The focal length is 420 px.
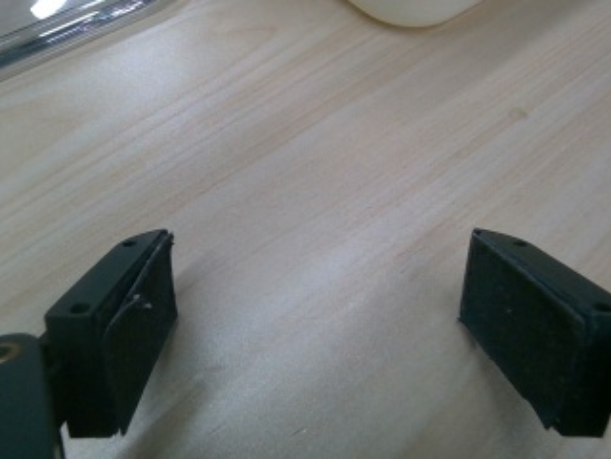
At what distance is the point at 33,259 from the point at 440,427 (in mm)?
110

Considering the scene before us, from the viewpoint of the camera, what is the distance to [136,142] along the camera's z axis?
127 mm

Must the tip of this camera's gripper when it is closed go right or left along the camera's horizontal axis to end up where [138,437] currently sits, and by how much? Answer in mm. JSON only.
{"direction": "left", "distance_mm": 39}

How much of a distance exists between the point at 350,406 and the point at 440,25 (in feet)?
0.476

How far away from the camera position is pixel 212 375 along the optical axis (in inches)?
3.77

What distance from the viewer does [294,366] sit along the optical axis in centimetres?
9.8

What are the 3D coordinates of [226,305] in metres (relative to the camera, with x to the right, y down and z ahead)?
(-0.020, 0.019, 0.104)

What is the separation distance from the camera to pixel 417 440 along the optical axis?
9.3 cm

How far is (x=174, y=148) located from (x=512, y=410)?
115 millimetres

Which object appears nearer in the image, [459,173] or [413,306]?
[413,306]

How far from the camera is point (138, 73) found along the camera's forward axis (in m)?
0.142

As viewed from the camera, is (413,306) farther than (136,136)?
No

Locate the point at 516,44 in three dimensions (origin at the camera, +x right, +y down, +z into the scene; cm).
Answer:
(8.0, -7.0, 16.2)

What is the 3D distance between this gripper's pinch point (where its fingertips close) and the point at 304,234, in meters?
0.007

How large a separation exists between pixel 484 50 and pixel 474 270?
0.364 feet

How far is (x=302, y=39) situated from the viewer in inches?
6.15

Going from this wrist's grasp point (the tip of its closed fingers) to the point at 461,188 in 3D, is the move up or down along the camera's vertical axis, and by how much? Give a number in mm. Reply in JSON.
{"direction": "up", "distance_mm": 20}

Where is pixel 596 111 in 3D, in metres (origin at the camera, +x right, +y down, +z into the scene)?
(0.099, -0.040, 0.147)

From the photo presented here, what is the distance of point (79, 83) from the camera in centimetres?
13.8

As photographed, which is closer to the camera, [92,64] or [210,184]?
[210,184]

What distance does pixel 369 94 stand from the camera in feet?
0.473

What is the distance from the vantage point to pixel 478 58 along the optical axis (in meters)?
0.157

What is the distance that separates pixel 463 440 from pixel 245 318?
0.185 feet

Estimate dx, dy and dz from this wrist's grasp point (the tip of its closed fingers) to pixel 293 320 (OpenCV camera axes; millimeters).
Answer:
(-5, 15, -10)

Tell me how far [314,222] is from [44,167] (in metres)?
0.083
